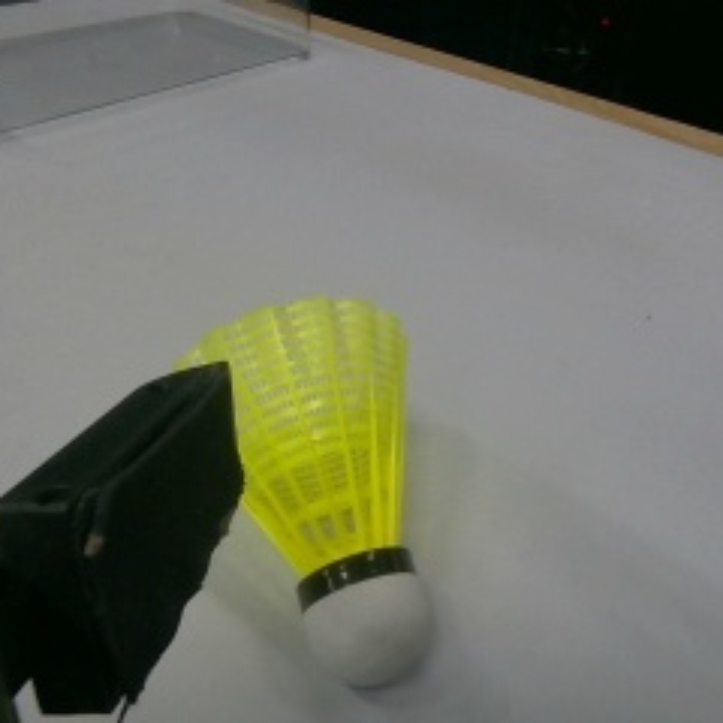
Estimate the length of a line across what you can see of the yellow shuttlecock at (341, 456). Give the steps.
Real size ≈ 8.0 cm
Endpoints: (272, 309), (427, 639)
Size in pixels = √((427 − 272)² + (639 − 309)²) = 365 px
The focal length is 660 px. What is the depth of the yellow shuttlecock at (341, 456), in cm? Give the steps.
Depth = focal length × real size / size in pixels = 660 × 8.0 / 365 = 14.5 cm
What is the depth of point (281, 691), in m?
0.144
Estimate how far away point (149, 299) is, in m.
0.247
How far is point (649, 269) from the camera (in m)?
0.292
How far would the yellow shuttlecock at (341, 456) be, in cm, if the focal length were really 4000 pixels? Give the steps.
Depth = focal length × real size / size in pixels = 4000 × 8.0 / 365 = 87.7 cm
